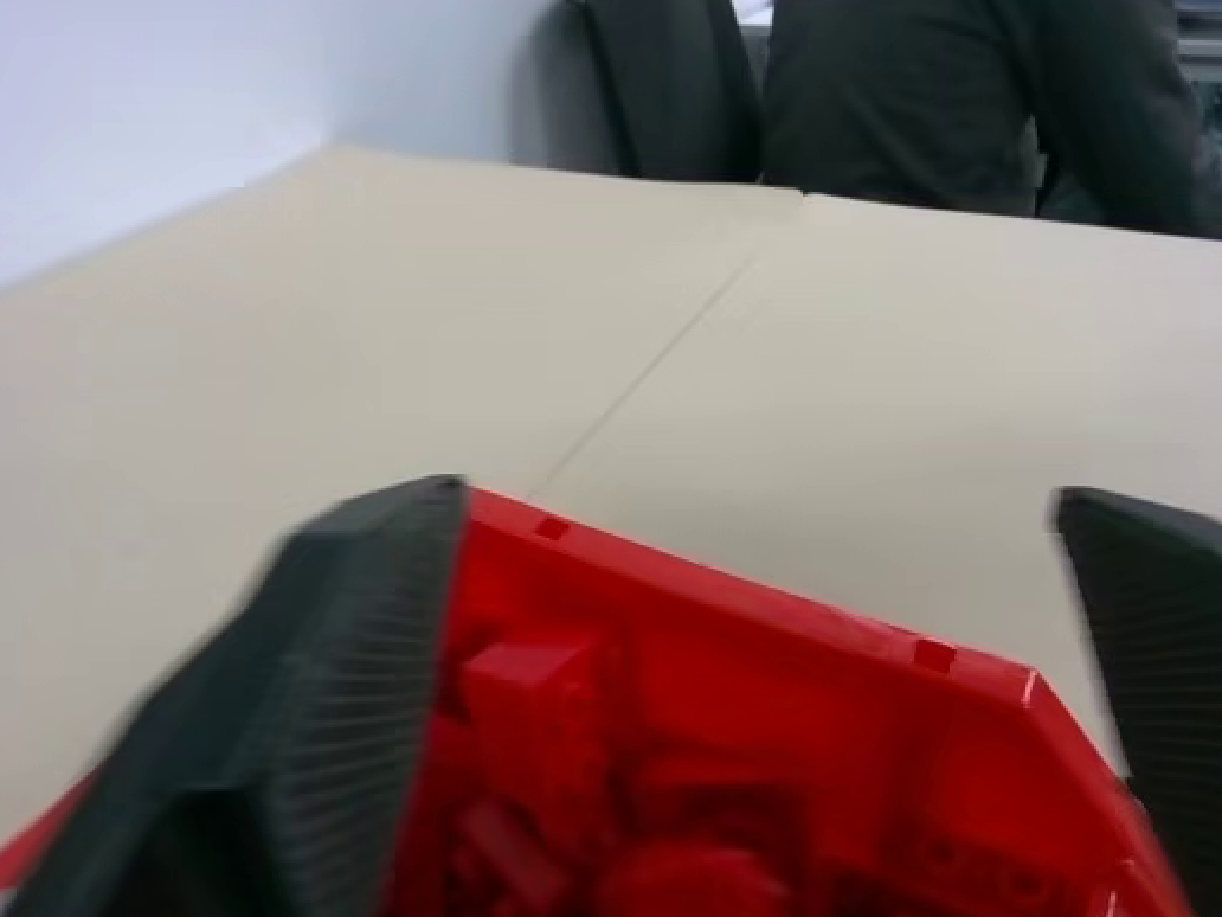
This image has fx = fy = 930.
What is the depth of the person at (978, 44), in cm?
84.1
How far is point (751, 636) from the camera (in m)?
0.194
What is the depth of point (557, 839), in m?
0.200
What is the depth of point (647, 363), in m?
0.447
